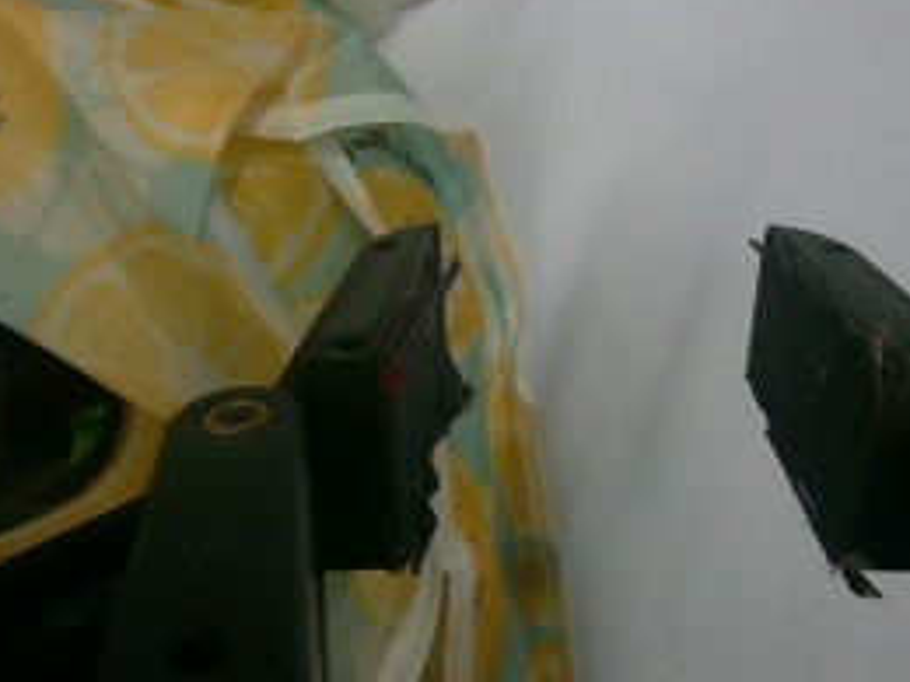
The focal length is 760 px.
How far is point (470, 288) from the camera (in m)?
0.17
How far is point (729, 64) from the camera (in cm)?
20.0
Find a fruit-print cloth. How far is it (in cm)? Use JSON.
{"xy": [106, 138], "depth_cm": 12.1}
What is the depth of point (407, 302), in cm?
8.7
